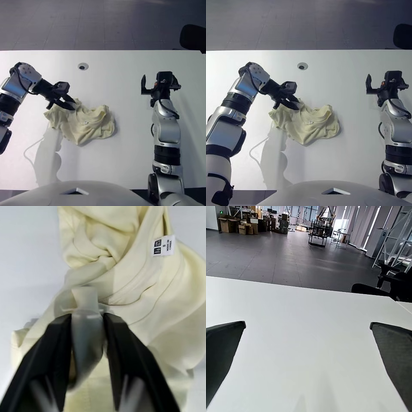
**Question:** So how far away from us is the spot at [73, 314] in this picture (cm)? Format: JSON
**Answer:** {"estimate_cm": 8.3}

**Question:** How much distance separates the camera from the little tag near [162, 246] (cm)? Format: JSON
**Answer:** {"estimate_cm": 13.5}

**Question:** How far away does the T-shirt near [145, 291] sit from the point where this was shot (cm)? Format: JSON
**Answer:** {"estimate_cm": 13.4}

**Question:** So how far away from us is the spot at [4, 357] in this picture (cm)? Format: JSON
**Answer:** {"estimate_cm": 12.1}

